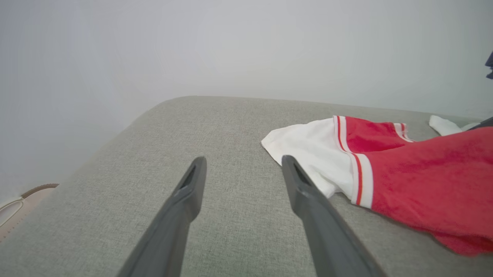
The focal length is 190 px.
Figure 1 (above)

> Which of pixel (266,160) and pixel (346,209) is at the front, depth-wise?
pixel (346,209)
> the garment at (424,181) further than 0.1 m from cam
yes
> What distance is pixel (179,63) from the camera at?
about 0.548 m
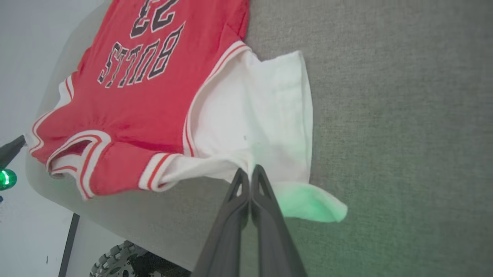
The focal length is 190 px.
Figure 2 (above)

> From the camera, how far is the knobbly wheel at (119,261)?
about 0.472 m
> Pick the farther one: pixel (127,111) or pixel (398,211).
pixel (127,111)
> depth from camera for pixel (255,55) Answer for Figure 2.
about 0.183 m
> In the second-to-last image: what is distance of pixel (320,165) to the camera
about 0.226 m
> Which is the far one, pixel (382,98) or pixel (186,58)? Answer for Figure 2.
pixel (186,58)
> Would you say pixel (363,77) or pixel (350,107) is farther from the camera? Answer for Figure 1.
pixel (363,77)
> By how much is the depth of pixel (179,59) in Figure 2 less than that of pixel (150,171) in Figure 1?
0.049 m
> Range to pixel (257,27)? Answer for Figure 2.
about 0.192 m
